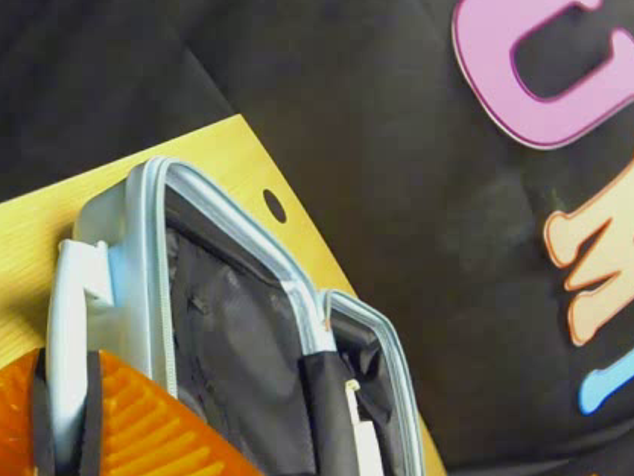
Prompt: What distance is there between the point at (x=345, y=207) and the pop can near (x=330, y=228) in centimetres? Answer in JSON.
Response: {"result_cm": null}

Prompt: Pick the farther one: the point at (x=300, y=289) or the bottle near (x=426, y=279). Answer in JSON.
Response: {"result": null}

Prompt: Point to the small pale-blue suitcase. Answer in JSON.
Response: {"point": [158, 242]}

